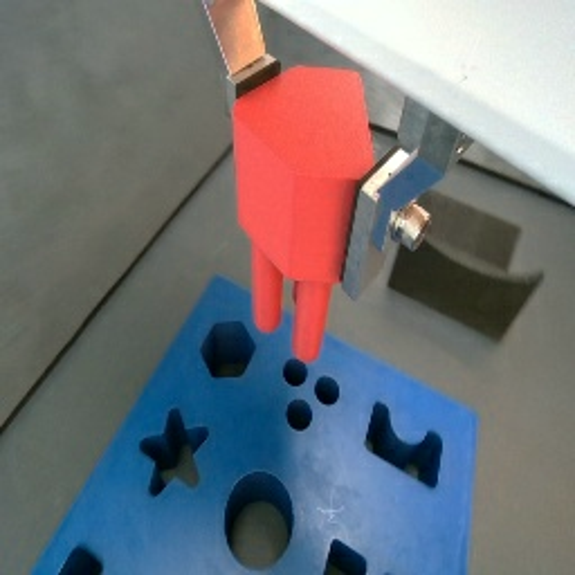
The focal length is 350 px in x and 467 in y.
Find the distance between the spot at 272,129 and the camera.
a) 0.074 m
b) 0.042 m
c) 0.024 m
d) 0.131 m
d) 0.131 m
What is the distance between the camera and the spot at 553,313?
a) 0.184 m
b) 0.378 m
b) 0.378 m
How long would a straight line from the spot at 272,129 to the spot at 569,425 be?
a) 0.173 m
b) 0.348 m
b) 0.348 m
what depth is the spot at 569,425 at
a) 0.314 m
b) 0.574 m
a) 0.314 m
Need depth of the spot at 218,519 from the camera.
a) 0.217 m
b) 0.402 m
a) 0.217 m
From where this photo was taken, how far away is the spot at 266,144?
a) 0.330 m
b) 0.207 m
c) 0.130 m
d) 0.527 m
c) 0.130 m
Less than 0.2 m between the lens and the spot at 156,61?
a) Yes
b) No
b) No
